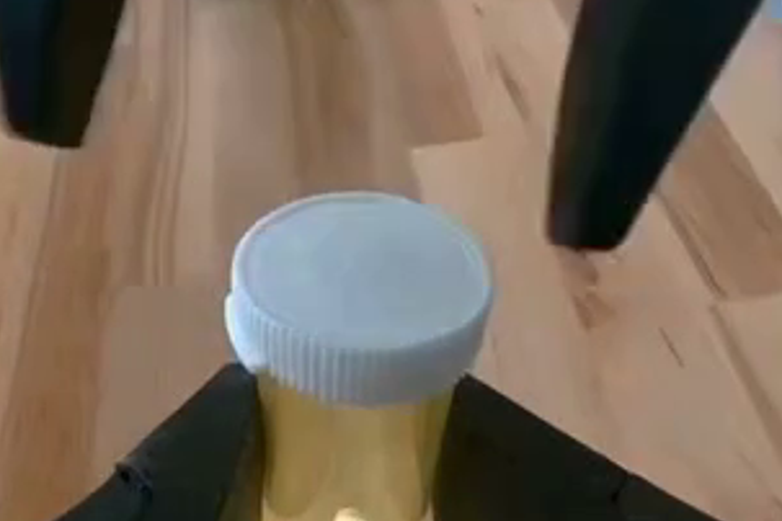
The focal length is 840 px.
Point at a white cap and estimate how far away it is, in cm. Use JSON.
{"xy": [360, 303], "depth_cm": 8.6}
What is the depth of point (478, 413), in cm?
8.9
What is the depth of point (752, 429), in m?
0.264
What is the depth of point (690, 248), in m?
0.313
